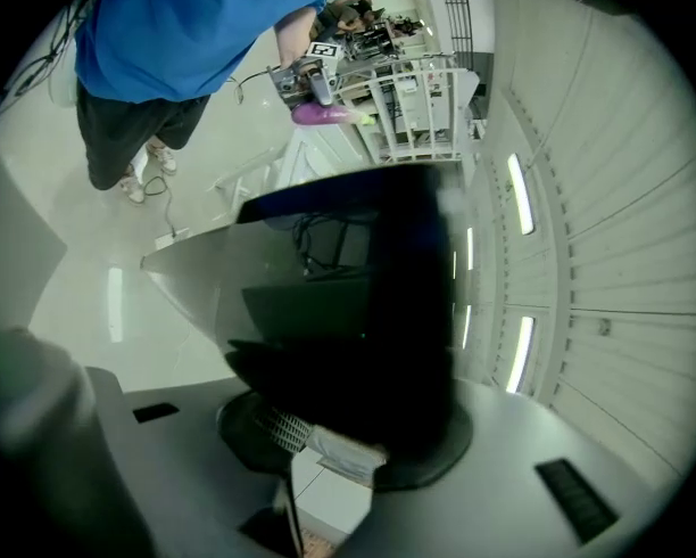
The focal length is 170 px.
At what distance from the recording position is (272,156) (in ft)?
2.257

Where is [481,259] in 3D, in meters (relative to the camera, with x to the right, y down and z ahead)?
(3.817, -0.562, 4.172)

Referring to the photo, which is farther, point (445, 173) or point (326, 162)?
point (445, 173)

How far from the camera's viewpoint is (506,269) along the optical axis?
275.7cm

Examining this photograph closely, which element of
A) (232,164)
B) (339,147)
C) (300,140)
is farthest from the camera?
(232,164)

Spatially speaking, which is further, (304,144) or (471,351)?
(471,351)

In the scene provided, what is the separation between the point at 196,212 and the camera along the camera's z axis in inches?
33.82

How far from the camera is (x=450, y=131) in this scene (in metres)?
2.530

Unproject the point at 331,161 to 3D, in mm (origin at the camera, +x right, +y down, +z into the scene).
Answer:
(-112, -802, 1030)

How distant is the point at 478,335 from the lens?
3845mm

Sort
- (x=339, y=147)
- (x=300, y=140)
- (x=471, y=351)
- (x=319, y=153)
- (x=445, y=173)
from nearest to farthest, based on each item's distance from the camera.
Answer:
(x=300, y=140), (x=319, y=153), (x=339, y=147), (x=471, y=351), (x=445, y=173)

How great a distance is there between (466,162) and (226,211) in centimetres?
656.3

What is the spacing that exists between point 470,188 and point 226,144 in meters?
6.611

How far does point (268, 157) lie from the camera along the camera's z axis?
70.7cm

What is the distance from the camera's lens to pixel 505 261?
2.787 metres

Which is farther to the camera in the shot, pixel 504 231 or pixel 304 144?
pixel 504 231

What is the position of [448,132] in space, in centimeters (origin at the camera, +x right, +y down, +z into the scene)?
(222.3, -321.7, 276.0)

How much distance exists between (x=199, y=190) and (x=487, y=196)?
5491 millimetres

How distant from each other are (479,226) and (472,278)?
1.623 metres

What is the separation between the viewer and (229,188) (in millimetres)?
1044

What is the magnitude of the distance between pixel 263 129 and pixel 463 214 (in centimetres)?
687.9

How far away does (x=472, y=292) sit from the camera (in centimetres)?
467.0

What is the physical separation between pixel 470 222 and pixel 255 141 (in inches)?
240.50
